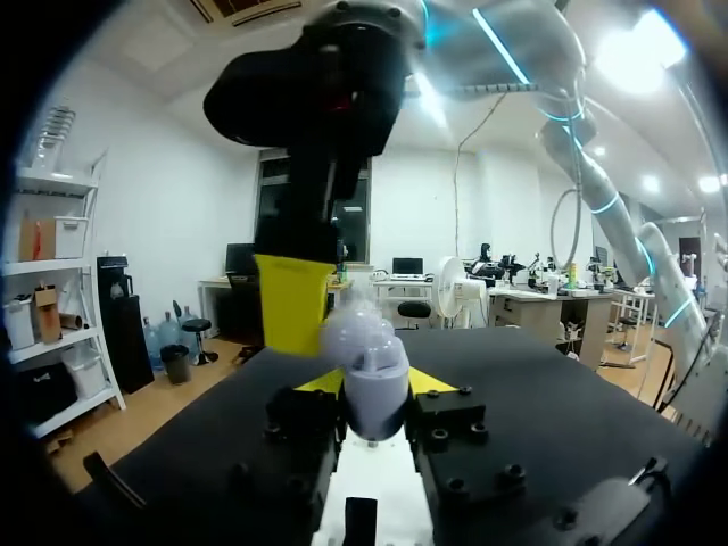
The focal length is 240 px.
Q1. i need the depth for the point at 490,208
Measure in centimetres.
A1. 266.0 cm.

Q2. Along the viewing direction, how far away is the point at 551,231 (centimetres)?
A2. 258.2 cm.

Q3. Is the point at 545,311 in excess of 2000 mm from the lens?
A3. No.

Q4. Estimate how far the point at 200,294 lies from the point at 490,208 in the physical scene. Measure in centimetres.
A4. 367.0 cm.

